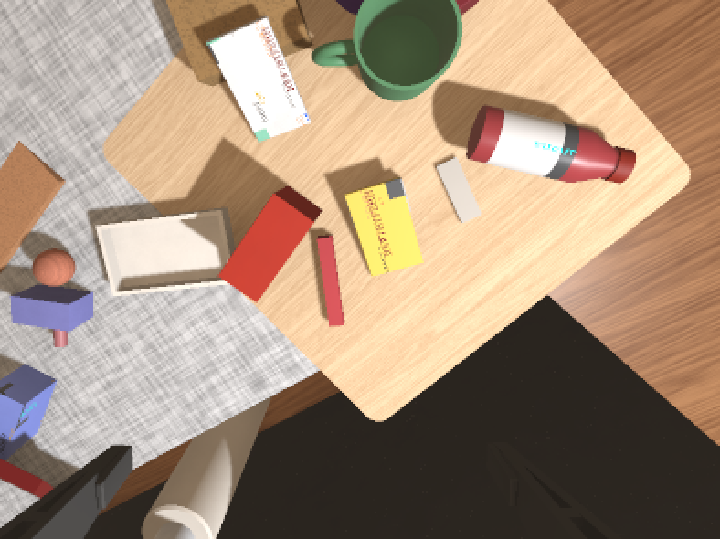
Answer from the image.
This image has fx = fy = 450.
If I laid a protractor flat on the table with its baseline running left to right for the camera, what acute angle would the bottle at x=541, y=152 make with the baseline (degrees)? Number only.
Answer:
14
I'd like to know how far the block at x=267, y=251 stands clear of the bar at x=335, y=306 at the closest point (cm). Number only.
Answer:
1.1
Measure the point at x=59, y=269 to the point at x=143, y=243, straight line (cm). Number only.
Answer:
8.7
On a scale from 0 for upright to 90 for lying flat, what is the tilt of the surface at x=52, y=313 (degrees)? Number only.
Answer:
89
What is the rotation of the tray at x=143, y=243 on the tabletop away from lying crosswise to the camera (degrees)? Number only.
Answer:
7
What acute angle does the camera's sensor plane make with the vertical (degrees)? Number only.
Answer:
74
